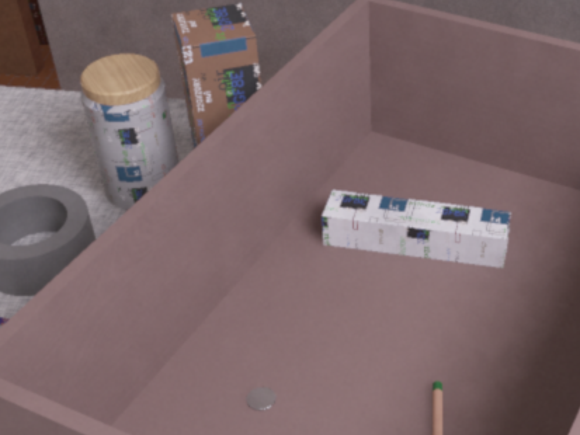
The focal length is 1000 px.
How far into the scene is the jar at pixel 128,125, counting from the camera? roughly 1.013 metres
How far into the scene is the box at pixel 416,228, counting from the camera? roughly 0.973 metres
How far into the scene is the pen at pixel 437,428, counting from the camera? roughly 0.819 metres
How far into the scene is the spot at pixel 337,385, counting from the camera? roughly 0.876 metres
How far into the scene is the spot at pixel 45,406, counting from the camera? roughly 0.665 metres
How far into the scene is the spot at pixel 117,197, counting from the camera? roughly 1.077 metres
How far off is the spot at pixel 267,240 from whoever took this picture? roughly 1.017 metres
